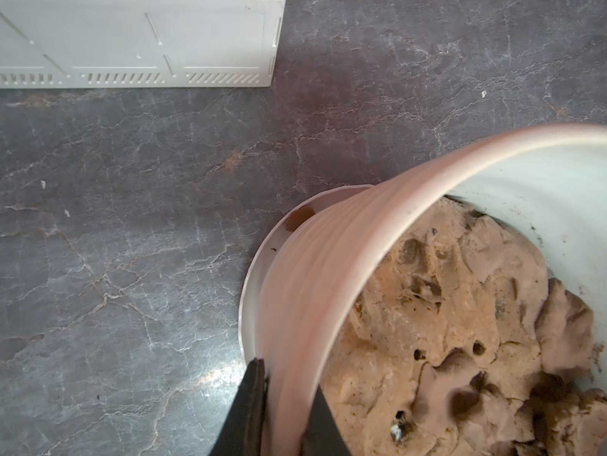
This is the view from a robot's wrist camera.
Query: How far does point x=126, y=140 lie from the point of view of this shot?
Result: 20.6 centimeters
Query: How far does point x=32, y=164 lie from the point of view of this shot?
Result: 18.9 centimeters
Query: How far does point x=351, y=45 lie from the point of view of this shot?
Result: 25.7 centimeters
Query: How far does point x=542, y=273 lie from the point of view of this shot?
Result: 15.1 centimeters
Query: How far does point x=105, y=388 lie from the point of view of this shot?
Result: 19.8 centimeters
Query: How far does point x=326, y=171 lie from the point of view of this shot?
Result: 24.7 centimeters
